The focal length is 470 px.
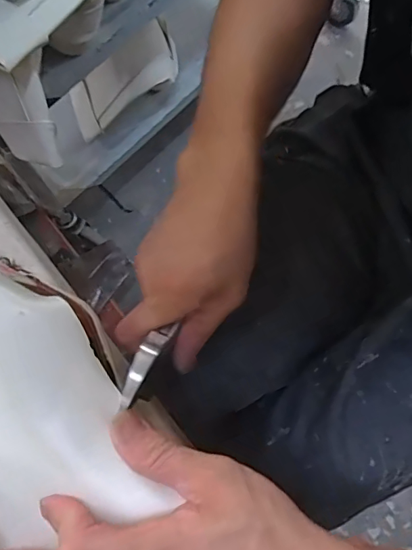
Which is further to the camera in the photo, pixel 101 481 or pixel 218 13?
pixel 218 13

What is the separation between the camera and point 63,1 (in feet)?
1.416

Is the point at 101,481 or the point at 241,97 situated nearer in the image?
the point at 101,481

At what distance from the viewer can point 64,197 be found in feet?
2.819

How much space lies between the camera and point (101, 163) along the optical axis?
888 mm

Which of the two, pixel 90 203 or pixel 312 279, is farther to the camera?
pixel 90 203

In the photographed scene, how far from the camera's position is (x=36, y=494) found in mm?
236

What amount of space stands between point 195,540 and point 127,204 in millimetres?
913

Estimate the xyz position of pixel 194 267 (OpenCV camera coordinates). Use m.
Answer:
(-0.007, -0.004, 0.272)

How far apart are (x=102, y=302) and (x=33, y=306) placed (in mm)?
587

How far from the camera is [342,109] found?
0.440 m

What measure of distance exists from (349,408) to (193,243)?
205 mm

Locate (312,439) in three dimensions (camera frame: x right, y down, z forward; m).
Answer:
(0.083, 0.128, 0.366)

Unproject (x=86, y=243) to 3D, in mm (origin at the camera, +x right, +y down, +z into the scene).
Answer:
(-249, -65, 971)

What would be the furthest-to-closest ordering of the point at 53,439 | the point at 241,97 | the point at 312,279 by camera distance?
the point at 312,279
the point at 241,97
the point at 53,439

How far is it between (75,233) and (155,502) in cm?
77.4

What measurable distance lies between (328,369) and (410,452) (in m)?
0.088

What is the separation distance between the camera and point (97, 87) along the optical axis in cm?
79.9

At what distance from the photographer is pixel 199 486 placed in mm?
222

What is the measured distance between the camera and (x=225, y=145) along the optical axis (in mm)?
294

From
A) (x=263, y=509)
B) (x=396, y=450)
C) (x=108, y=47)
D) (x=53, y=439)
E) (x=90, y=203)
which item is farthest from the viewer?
(x=90, y=203)

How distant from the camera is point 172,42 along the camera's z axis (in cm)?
80.0

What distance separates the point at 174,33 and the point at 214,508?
81.0 cm
